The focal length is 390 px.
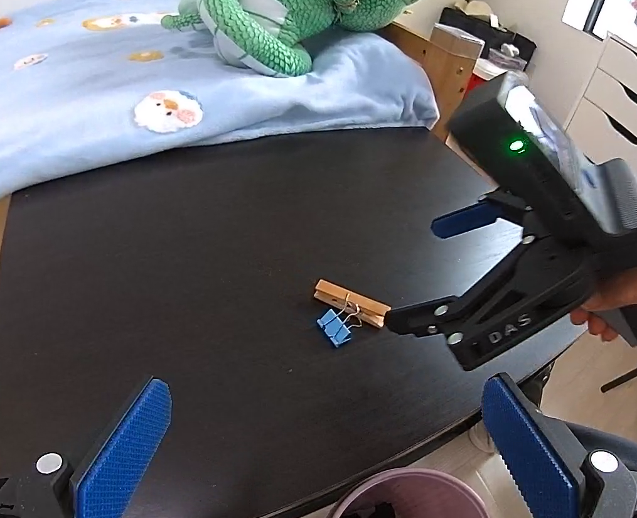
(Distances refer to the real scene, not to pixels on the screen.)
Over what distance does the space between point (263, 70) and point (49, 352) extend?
0.43 m

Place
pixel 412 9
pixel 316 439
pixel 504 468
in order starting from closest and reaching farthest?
pixel 316 439
pixel 504 468
pixel 412 9

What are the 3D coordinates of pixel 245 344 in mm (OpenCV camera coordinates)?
(-53, 61, 271)

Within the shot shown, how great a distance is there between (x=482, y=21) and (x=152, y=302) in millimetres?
1742

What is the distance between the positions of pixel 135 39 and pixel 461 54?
0.66 meters

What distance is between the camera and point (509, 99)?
143 mm

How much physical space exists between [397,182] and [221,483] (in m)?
0.37

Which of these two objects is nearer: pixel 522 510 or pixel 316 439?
pixel 316 439

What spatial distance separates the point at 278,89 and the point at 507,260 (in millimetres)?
390

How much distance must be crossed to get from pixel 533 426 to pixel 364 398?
0.622 ft

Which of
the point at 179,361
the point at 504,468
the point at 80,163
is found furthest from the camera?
the point at 504,468

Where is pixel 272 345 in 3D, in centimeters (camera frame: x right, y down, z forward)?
(-3.3, 6.2, 27.4)

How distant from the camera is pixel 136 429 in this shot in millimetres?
85

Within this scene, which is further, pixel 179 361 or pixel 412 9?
pixel 412 9

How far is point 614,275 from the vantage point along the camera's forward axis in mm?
143

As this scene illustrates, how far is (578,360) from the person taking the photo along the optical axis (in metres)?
0.79

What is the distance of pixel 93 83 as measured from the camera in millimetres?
482

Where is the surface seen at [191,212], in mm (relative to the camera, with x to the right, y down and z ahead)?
(-122, -45, 356)

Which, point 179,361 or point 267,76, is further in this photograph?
point 267,76

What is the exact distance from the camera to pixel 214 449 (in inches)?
8.42

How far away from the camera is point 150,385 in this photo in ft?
0.32

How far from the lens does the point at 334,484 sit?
211mm

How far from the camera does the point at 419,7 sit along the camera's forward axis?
1.44 metres
